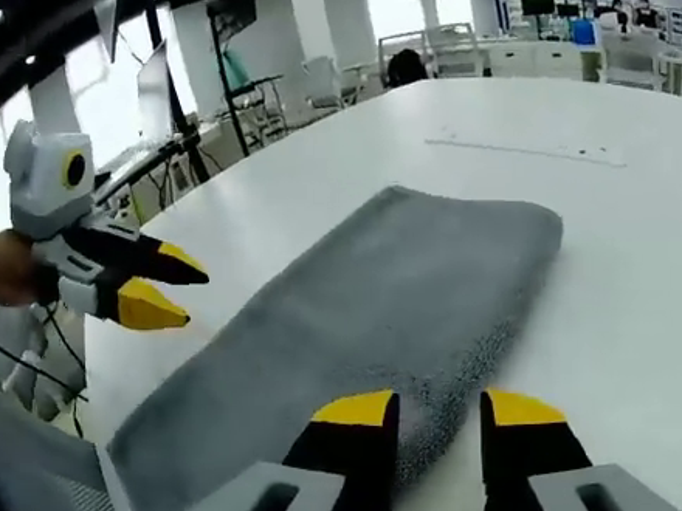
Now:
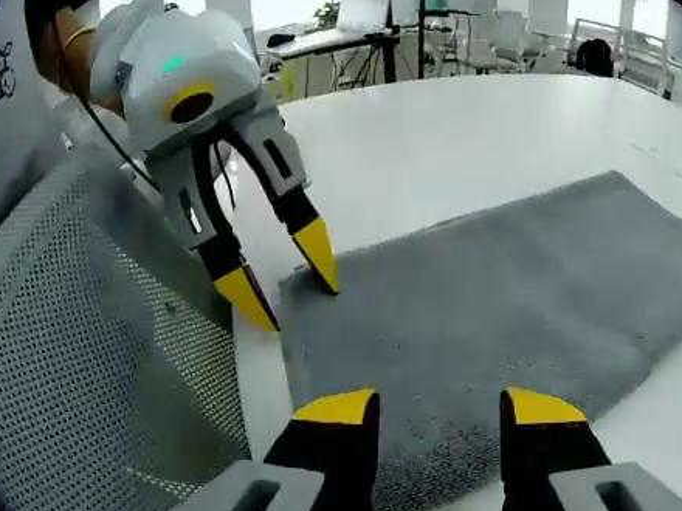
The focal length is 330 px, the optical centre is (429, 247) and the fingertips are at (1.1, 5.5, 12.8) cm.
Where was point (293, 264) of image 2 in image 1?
[138, 400]
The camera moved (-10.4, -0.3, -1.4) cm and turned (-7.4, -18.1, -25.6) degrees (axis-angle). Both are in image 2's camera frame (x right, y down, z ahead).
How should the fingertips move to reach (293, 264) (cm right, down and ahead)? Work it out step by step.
Same point in image 1: (138, 400)
Lens distortion: too large to triangulate
Depth ~ 24.8 cm
Right of the camera ~ -10.9 cm
Down from the camera ~ 1.3 cm
Offset = (right, down, depth) - fingertips = (-10.9, 1.3, 24.8) - (1.1, 5.5, 12.8) = (-12.0, -4.2, 12.0) cm
Between the fingers? no
